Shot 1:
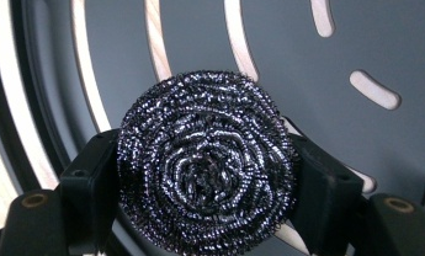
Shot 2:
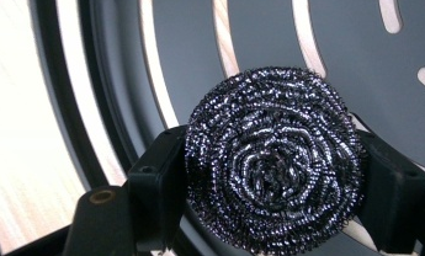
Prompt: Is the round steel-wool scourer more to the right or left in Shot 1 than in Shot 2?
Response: left

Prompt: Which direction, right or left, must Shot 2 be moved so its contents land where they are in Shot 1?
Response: left

